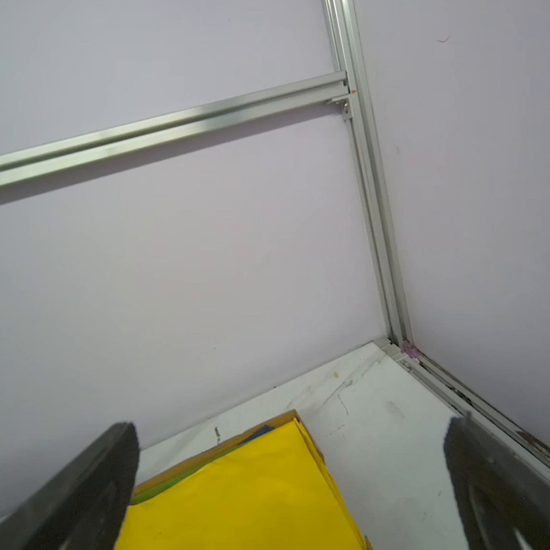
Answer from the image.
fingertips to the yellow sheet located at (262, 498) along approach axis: 4.3 in.
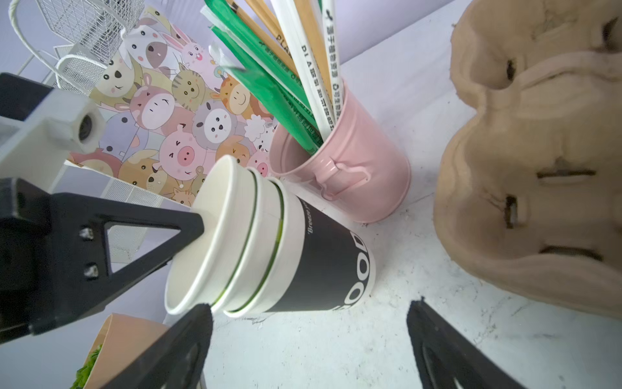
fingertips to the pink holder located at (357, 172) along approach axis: 4.0 in.
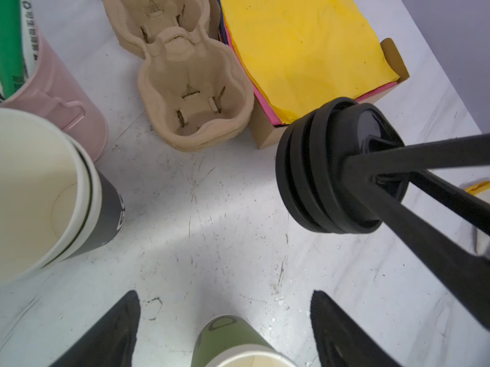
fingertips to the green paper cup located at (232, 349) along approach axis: 0.5 in.
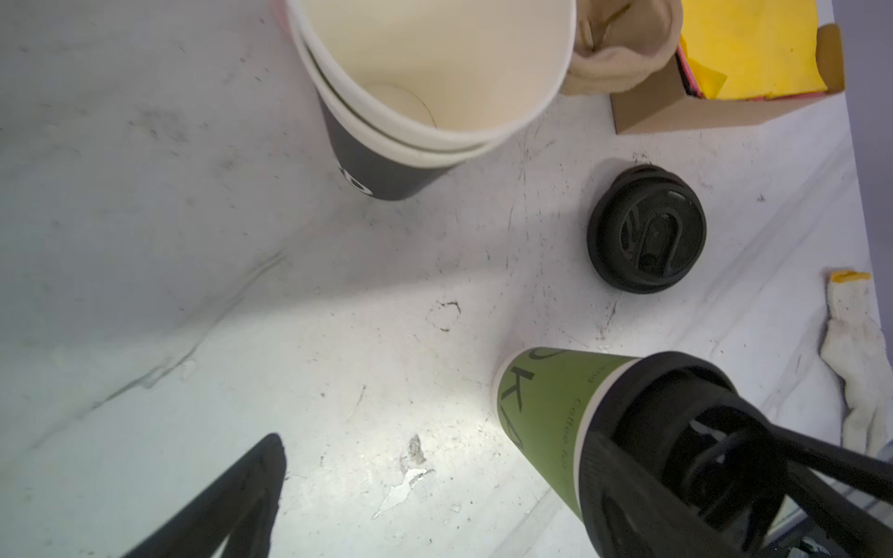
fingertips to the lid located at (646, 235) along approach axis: 6.4 in.
